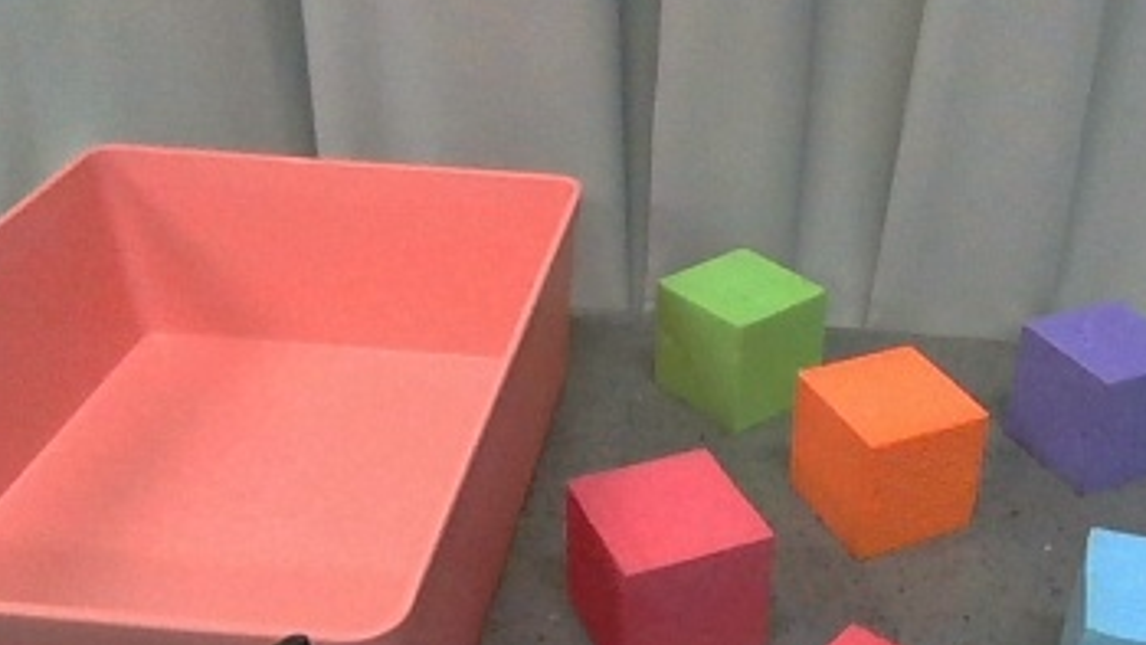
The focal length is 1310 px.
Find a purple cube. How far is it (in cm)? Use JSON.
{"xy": [1105, 384], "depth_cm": 58.2}
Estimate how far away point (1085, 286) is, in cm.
71.9
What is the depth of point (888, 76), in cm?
66.5
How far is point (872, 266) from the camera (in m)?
0.721
